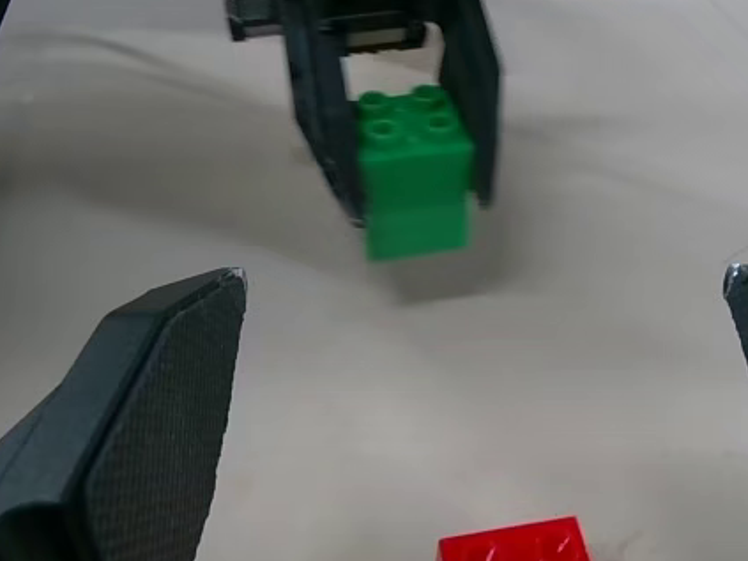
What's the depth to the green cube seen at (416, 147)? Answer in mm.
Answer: 194
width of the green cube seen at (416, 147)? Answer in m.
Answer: 0.031
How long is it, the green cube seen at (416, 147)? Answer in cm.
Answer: 4.9
